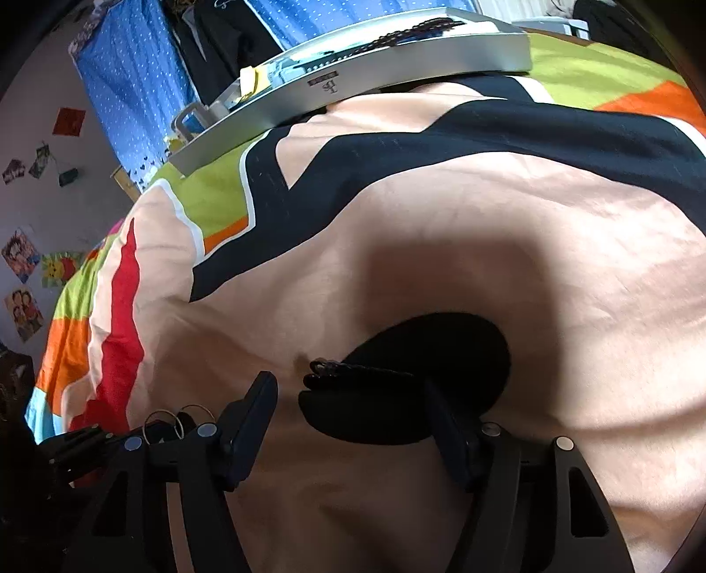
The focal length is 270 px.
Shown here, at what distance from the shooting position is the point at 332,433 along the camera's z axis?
0.113 metres

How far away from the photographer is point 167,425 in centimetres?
13.3

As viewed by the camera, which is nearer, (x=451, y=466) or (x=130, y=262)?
(x=451, y=466)

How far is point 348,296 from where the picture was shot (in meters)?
0.132

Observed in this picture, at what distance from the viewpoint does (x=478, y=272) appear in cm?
9.7

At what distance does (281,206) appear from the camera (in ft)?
0.601

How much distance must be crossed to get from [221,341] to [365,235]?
0.111 m

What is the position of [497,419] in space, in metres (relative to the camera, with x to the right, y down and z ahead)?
(0.055, 0.042, 0.083)

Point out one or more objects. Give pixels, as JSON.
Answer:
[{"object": "silver tray", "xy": [397, 75]}]

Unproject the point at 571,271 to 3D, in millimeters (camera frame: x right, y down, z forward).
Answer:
(84, -13, 76)

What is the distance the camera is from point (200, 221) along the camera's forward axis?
0.216m

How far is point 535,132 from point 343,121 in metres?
0.133

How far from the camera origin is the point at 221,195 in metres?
0.204

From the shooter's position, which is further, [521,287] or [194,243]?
[194,243]

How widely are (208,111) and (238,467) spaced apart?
0.294m

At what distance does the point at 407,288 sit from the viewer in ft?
0.374

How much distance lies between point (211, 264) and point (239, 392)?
11.3 centimetres

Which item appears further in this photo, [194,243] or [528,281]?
[194,243]
